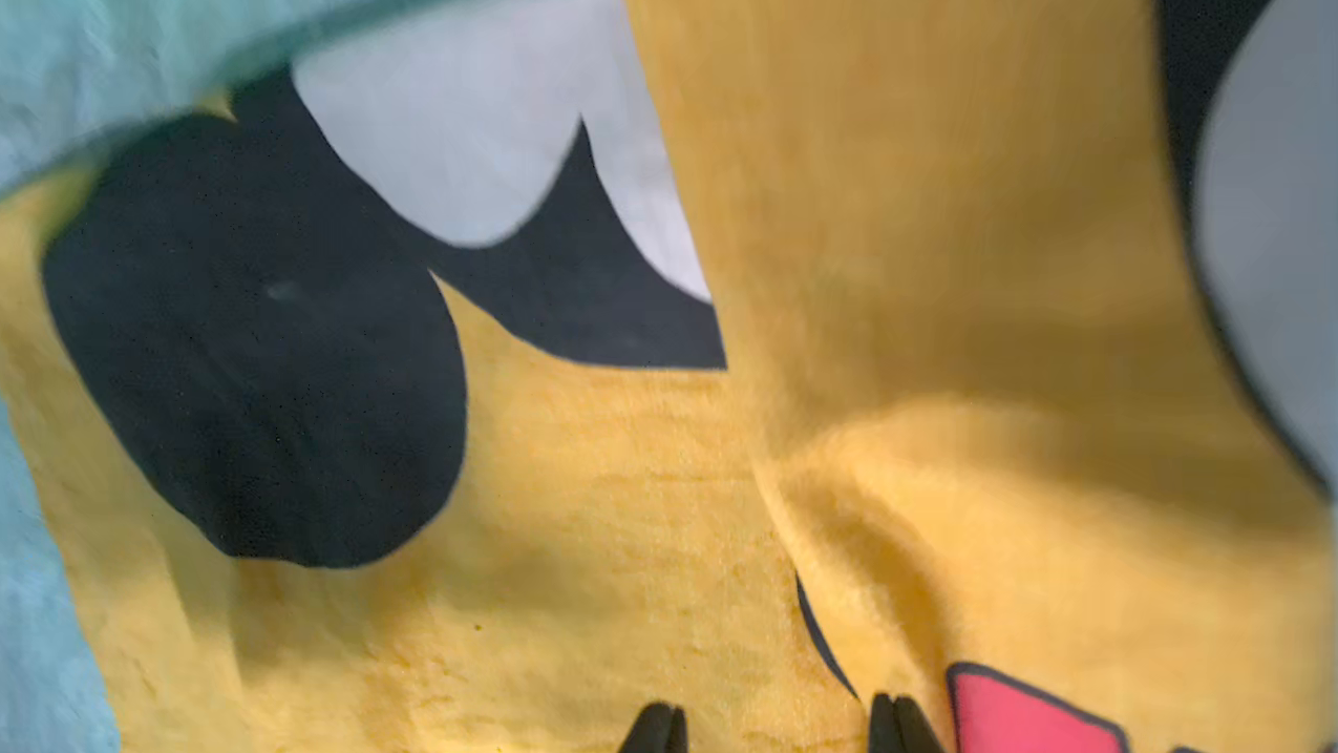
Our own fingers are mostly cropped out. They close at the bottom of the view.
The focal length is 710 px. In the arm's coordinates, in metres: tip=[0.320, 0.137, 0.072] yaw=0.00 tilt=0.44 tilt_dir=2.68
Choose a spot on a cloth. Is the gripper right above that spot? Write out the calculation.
Cloth: at (910, 472)
Going straight down, the gripper lands at: (859, 546)
Offset right in the image: about 0.009 m
Offset up in the image: about 0.016 m
Image right, in the arm's axes = (cos(yaw), sin(yaw)) = (cos(0.00), sin(0.00)) = (1.000, 0.000)
Image up, in the arm's axes = (-sin(yaw), cos(yaw)) = (0.000, 1.000)
Move = offset right * image right + offset up * image up = 0.009 * (1.000, 0.000) + 0.016 * (0.000, 1.000) = (0.009, 0.016) m
Target = tip + move = (0.320, 0.137) + (0.009, 0.016) = (0.329, 0.153) m
Length of the move = sqrt(0.009^2 + 0.016^2) = 0.018 m
Lined up (within 0.02 m)? 0.018 < 0.02, so yes
